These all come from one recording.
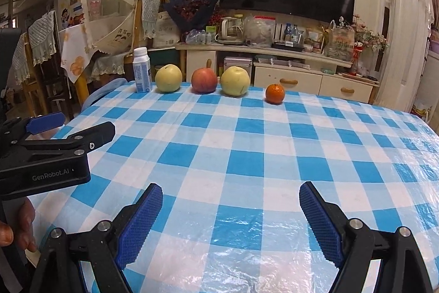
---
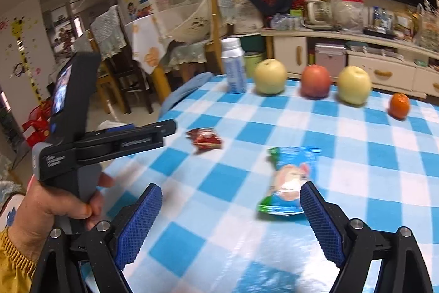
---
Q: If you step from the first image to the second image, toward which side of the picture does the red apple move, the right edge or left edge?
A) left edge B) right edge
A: B)
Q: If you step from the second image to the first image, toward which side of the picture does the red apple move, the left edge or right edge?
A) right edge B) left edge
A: B)
